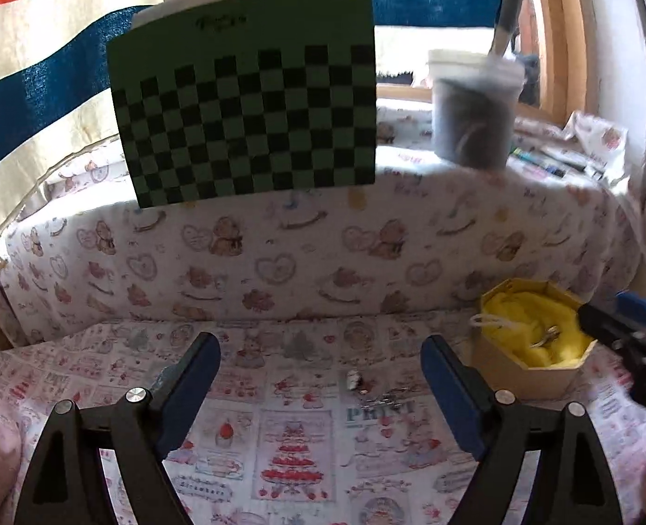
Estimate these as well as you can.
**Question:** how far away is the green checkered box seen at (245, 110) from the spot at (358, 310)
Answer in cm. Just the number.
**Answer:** 20.4

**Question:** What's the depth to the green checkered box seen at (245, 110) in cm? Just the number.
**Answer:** 14.9

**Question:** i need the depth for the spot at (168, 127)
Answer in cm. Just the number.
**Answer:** 14.9

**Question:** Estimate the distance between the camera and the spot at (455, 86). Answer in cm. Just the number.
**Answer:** 18.5

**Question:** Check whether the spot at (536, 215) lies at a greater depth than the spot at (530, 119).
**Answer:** nope

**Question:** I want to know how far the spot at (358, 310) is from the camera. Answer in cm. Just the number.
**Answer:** 27.7

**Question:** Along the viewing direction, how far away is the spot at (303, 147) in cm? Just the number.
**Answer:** 16.6

